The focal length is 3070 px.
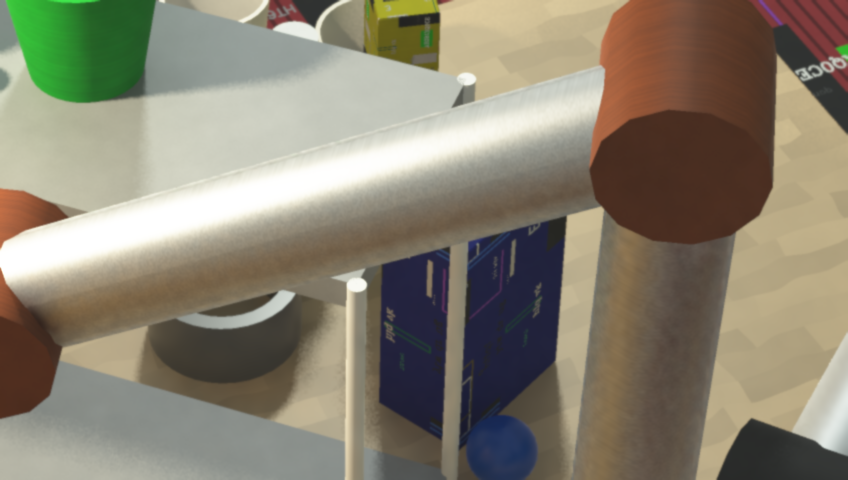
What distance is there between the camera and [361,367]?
4.991 ft

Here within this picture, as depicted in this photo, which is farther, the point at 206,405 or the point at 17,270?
the point at 206,405

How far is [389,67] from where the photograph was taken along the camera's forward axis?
63.07 inches

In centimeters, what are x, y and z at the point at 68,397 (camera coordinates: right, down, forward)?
(-21.4, 9.5, 184.6)

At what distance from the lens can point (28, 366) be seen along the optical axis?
1.307m

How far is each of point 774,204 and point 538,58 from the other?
20.7 centimetres

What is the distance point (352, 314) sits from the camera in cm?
149.4

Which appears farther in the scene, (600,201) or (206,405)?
(206,405)

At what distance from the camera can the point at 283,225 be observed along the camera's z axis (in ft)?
4.047

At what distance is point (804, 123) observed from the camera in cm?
206.5

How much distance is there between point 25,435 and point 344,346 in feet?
0.691

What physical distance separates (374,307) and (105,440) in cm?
20.7

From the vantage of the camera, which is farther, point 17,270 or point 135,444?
point 135,444

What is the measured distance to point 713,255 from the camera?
3.935ft

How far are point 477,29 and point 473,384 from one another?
38.7 cm

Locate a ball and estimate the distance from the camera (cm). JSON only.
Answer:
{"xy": [501, 449], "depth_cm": 179.6}

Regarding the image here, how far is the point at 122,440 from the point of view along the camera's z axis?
1.822 m

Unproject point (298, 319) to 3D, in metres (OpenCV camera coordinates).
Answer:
(-0.077, 0.049, 1.893)
